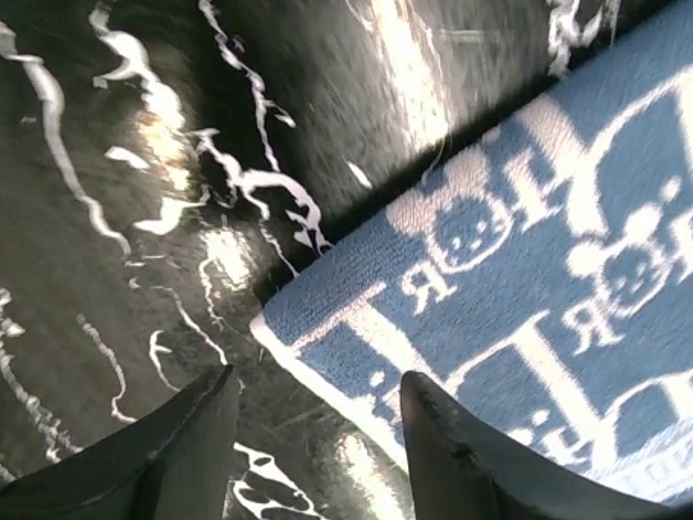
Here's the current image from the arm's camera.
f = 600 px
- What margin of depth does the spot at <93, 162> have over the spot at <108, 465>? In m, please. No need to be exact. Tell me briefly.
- 0.10 m more distance.
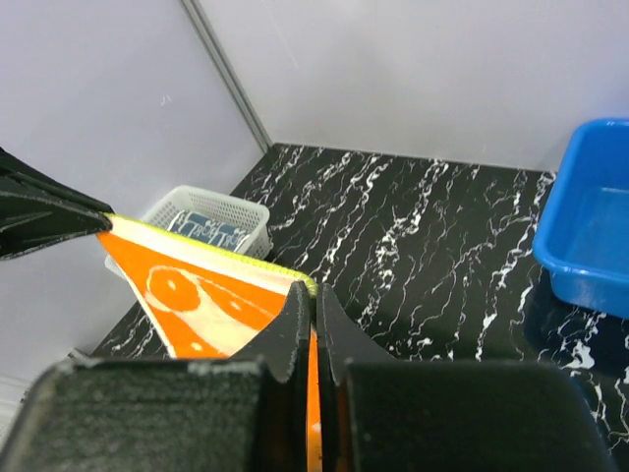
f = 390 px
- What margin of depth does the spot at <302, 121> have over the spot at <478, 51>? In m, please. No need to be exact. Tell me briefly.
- 0.38 m more distance.
